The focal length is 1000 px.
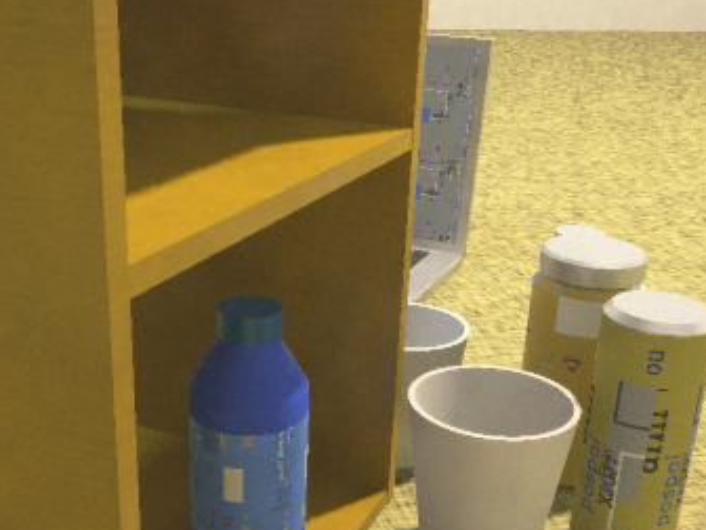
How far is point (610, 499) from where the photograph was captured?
19.28 inches

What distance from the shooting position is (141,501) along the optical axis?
1.708 ft

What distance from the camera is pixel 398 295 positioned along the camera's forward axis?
0.510 metres

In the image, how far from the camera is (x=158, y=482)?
540 millimetres

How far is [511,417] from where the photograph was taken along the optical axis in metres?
0.519

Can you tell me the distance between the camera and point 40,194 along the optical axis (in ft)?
0.869

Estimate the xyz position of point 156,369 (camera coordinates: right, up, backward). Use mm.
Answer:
(-116, -62, -584)

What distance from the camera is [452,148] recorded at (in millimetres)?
947

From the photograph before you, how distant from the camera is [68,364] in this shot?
278 millimetres

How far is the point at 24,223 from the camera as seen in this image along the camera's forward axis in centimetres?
27.0
